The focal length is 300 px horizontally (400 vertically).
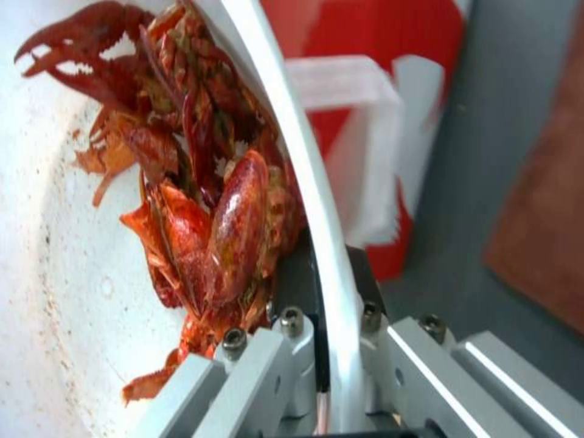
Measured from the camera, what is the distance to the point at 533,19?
0.907ft

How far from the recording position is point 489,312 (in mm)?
330

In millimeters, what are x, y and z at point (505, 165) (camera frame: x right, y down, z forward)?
(222, -42, 303)

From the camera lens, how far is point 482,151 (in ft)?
1.04

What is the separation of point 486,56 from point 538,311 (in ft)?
0.67

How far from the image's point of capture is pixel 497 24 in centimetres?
30.2

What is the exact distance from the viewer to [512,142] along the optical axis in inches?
11.70

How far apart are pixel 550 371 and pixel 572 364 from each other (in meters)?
0.02

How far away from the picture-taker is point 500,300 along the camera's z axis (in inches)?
12.58

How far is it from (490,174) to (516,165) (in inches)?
0.90

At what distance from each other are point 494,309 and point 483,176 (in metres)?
0.11

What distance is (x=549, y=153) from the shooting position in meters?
0.28

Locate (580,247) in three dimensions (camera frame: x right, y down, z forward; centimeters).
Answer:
(26.1, 1.9, 26.3)

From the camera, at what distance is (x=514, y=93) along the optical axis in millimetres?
293

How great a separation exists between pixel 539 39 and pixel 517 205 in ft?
0.39

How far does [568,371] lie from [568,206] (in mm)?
123

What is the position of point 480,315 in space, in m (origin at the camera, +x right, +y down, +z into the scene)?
(0.217, 0.082, 0.335)

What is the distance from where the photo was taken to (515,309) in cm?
31.2
